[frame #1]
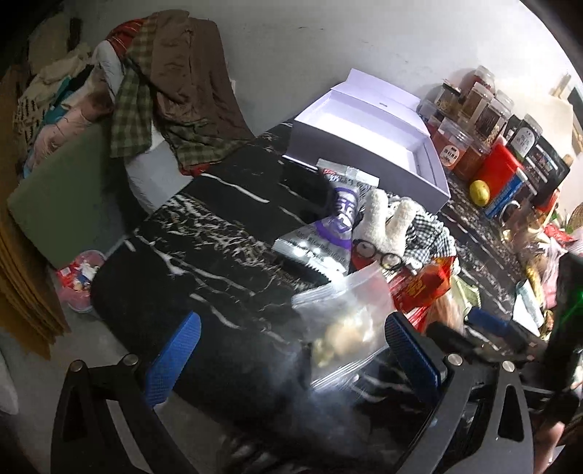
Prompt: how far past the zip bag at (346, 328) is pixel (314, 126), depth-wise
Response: approx. 0.096 metres

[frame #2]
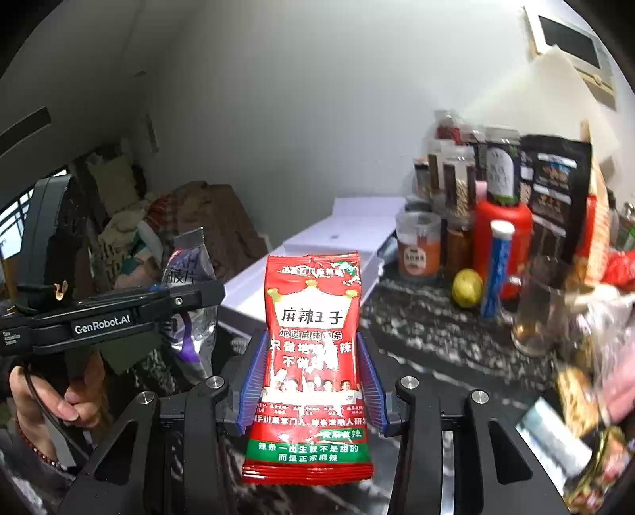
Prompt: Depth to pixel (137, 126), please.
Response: approx. 1.758 metres

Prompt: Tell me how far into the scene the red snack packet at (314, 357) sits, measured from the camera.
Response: approx. 0.110 metres

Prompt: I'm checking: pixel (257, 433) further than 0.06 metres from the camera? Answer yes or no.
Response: yes

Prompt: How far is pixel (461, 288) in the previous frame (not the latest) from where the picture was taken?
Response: approx. 0.195 metres

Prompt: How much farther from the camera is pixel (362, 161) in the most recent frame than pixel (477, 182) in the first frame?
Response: 0.274 metres

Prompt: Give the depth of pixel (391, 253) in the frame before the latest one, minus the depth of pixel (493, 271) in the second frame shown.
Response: -0.079 metres

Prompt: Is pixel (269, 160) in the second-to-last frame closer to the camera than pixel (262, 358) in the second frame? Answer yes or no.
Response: no

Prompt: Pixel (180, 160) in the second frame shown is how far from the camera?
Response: approx. 1.354 metres

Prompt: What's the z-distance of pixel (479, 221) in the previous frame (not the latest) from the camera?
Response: approx. 0.336 metres

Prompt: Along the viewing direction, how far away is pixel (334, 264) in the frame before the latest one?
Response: approx. 0.181 metres

